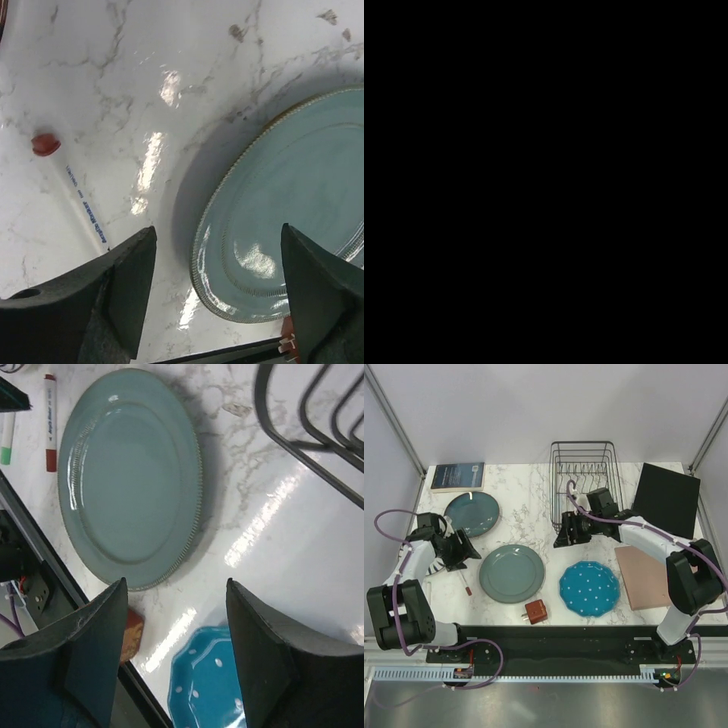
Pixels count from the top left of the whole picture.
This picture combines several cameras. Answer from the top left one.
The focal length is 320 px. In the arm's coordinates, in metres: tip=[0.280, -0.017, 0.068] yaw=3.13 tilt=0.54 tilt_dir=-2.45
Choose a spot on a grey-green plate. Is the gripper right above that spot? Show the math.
Grey-green plate: at (312, 201)
Where the gripper would land: (175, 177)
Offset right in the image: about 0.119 m
Offset up in the image: about -0.052 m
Image right, in the arm's axes = (cos(yaw), sin(yaw)) = (cos(3.13), sin(3.13)) = (-1.000, 0.012)
Image up, in the arm's axes = (-sin(yaw), cos(yaw)) = (-0.012, -1.000)
Move = offset right * image right + offset up * image up = 0.119 * (-1.000, 0.012) + (-0.052) * (-0.012, -1.000) = (-0.118, 0.053) m
Goal = tip + move = (0.280, -0.017) + (-0.118, 0.053) = (0.162, 0.036) m
Distance to move = sqrt((-0.118)^2 + 0.053^2) = 0.129 m
Lined up (within 0.02 m)? 0.129 >= 0.02, so no
